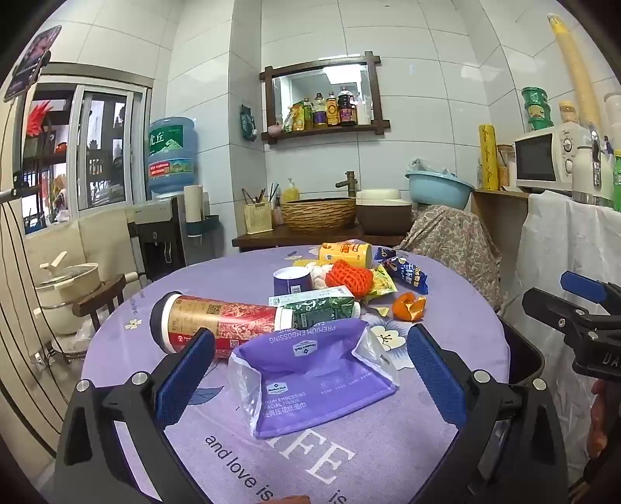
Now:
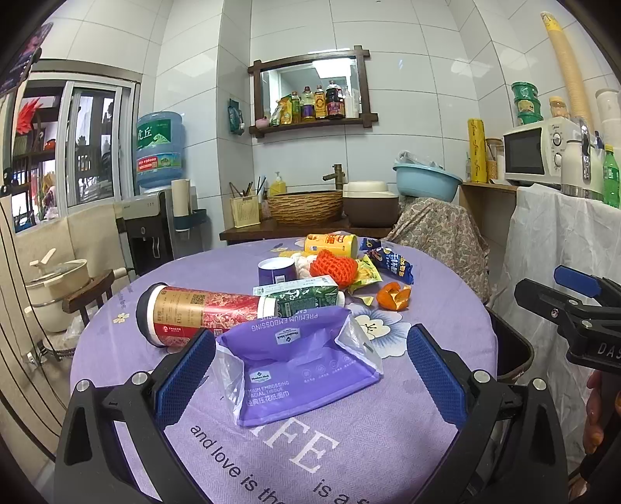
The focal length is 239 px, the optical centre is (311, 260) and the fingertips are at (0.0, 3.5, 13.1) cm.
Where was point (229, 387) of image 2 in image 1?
[247, 398]
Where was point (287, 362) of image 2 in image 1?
[304, 374]
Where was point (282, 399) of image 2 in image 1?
[299, 410]
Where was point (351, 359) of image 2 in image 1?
[368, 371]
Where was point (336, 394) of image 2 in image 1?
[353, 406]
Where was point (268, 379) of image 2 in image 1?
[285, 390]
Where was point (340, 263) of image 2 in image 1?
[356, 273]
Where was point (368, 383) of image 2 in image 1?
[384, 395]
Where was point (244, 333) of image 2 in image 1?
[261, 345]
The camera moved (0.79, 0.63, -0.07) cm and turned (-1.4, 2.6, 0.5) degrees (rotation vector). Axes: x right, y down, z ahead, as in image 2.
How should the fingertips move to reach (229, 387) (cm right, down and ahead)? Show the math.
Match in image 1: (247, 398)
Lens distortion: too large to triangulate
Estimated depth ≈ 18.2 cm
Right of the camera ≈ -7.3 cm
Down from the camera ≈ 11.3 cm
From the fingertips = (right, down, depth) − fingertips = (-7.3, 11.3, 18.2) − (0.0, 3.5, 13.1) = (-7.3, 7.8, 5.1) cm
Between the fingers? no
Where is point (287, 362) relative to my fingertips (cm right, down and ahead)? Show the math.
Match in image 1: (304, 374)
Lens distortion: small
Without the rotation = (304, 374) rotated by (1.4, -2.6, -0.5) degrees = (294, 367)
Parallax in x = 294 − 287 = 7 px, too small to triangulate
Estimated depth ≈ 22.7 cm
Right of the camera ≈ -2.4 cm
Down from the camera ≈ 10.4 cm
From the fingertips = (right, down, depth) − fingertips = (-2.4, 10.4, 22.7) − (0.0, 3.5, 13.1) = (-2.4, 6.9, 9.6) cm
Between the fingers? no
